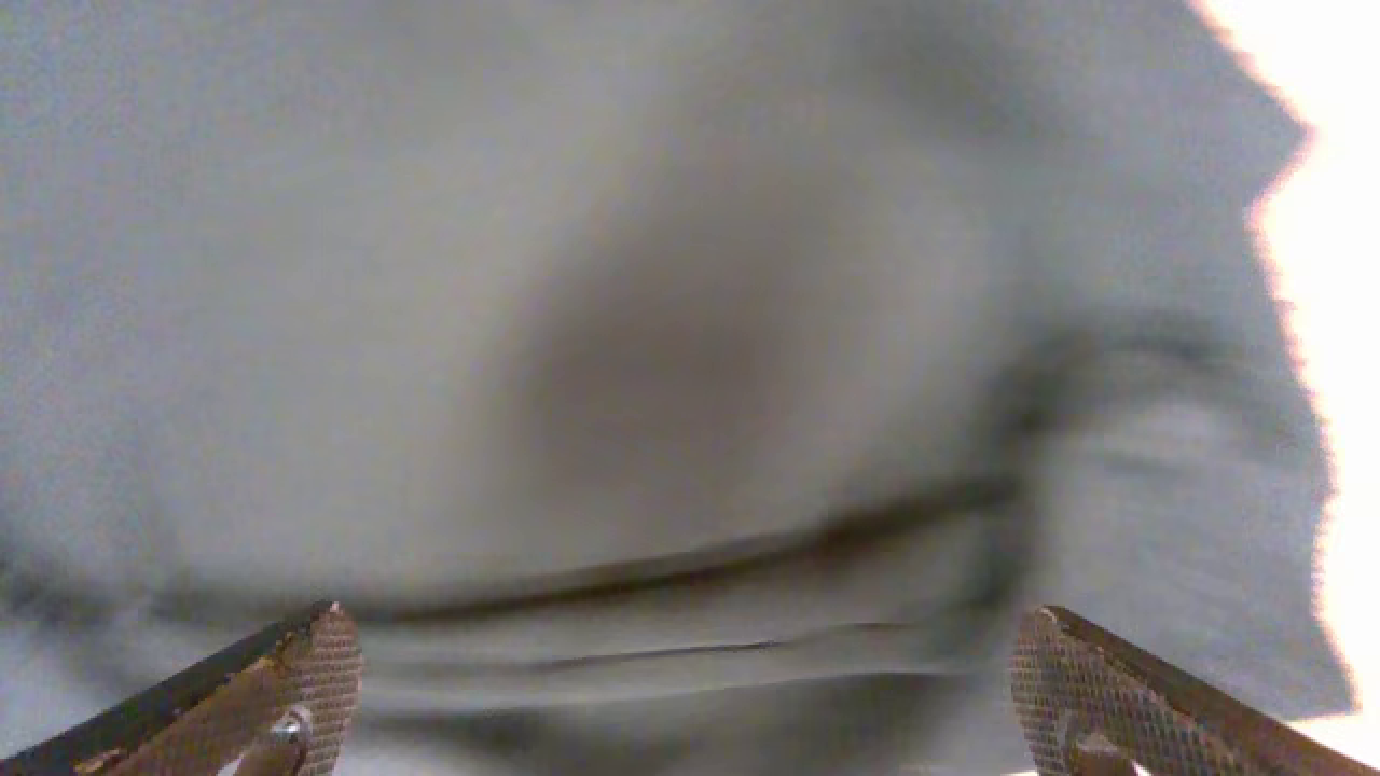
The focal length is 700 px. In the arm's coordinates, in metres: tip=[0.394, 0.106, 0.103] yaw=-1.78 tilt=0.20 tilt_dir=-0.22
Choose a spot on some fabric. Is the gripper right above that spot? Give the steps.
Fabric: pixel (673, 341)
Spot straight below the gripper: (684, 419)
Offset right in the image ≈ -0.003 m
Offset up in the image ≈ 0.023 m
Image right, in the arm's axes = (cos(yaw), sin(yaw)) = (cos(-1.78), sin(-1.78)) = (-0.208, -0.978)
Image up, in the arm's axes = (-sin(yaw), cos(yaw)) = (0.978, -0.208)
Move = offset right × image right + offset up × image up = -0.003 × (-0.208, -0.978) + 0.023 × (0.978, -0.208) = (0.023, -0.002) m
Target = tip + move = (0.394, 0.106) + (0.023, -0.002) = (0.417, 0.104) m
Length of the move = √(0.023² + (-0.002)²) = 0.023 m
Lined up (within 0.02 m)? 0.023 ≥ 0.02, so no
